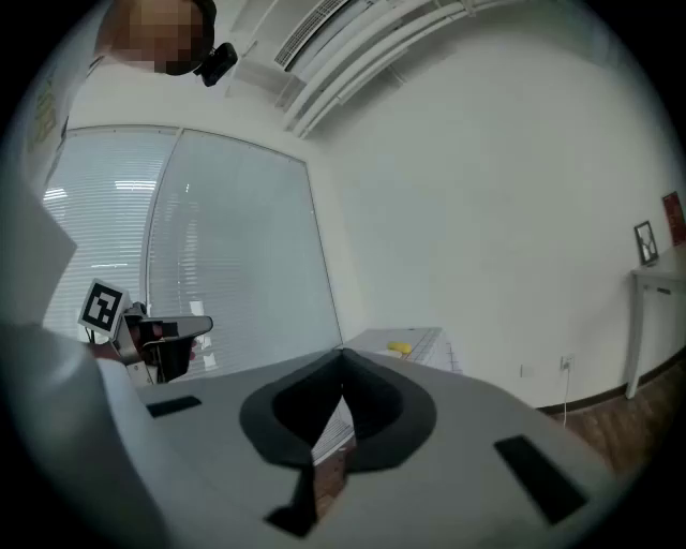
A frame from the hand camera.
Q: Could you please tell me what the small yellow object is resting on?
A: A white surface with grid lines
Q: what is the distance from camera to the spot at (370,268) minus the distance to the spot seen at (399,349)
A: 20.1 in.
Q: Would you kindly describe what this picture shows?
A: A fisheye view of a white-walled room with blinds behind glass, overhead pipes, a partly visible person, a device bearing a square marker, and grey and black gripper parts in the foreground.
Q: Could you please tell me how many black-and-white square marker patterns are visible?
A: Just one
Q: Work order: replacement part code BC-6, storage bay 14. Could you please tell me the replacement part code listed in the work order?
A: The replacement part code is BC-6.
